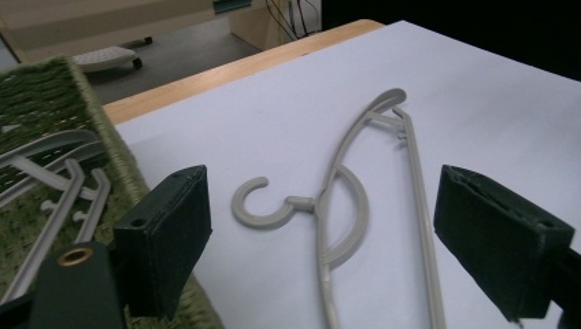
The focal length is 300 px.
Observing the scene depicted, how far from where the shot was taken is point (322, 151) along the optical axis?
1.171ft

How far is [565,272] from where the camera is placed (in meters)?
0.061

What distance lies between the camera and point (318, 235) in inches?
10.49

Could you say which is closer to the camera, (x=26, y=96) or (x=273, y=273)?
(x=273, y=273)

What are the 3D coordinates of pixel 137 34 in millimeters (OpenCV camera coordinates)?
(-670, -566, 1289)

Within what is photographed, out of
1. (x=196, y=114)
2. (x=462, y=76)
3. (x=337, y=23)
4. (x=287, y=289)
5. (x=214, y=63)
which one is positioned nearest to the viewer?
(x=287, y=289)

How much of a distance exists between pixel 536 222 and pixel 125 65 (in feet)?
6.850

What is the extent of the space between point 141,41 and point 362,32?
6.088 feet

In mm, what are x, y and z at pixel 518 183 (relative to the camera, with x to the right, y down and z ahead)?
(248, 20, 322)

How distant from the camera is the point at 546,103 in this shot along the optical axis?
0.426 meters

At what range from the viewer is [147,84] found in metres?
1.617

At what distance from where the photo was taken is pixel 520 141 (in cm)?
36.8

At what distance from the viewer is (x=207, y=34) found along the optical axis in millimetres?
2067

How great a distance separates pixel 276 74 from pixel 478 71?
0.339 meters

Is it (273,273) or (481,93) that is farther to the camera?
(481,93)

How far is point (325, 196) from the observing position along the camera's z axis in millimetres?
301

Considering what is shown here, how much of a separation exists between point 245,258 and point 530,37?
1.132 m

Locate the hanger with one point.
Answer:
[299,204]
